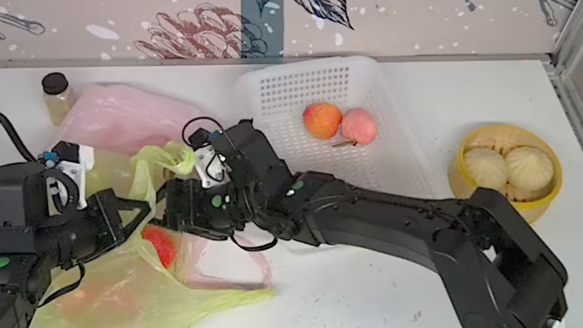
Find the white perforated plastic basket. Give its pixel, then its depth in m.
(275, 93), 1.103 m
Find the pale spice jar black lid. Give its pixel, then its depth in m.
(55, 84), 1.068 m
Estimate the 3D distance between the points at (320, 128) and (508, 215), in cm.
51.6
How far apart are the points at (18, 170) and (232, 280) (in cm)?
39.4
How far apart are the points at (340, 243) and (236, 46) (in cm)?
65.7
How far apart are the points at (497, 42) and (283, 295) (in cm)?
70.5
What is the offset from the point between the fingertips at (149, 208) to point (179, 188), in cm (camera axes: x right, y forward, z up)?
4.2, -0.8, 2.8
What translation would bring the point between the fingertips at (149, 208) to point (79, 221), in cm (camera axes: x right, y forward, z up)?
-6.7, -10.2, 0.0
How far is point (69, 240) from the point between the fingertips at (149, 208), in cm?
14.1
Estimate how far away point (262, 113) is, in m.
1.119
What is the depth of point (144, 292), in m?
0.804
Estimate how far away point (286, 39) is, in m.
1.250
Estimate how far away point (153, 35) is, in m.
1.236
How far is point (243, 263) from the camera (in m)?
0.955
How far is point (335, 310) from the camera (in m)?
0.916
